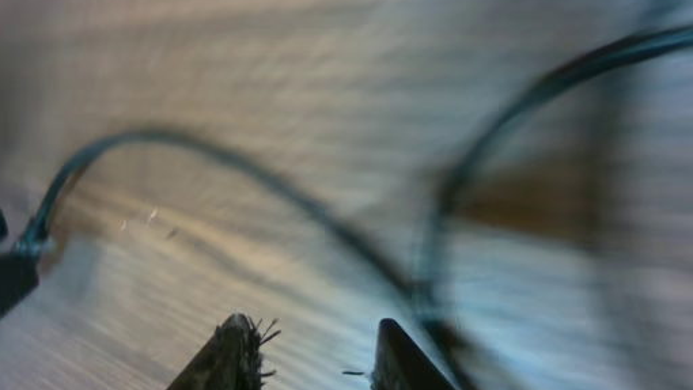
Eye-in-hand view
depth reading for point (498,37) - 4.2 inches
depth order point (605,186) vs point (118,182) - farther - point (118,182)
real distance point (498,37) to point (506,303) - 2.7 inches
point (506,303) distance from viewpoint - 4.7 inches
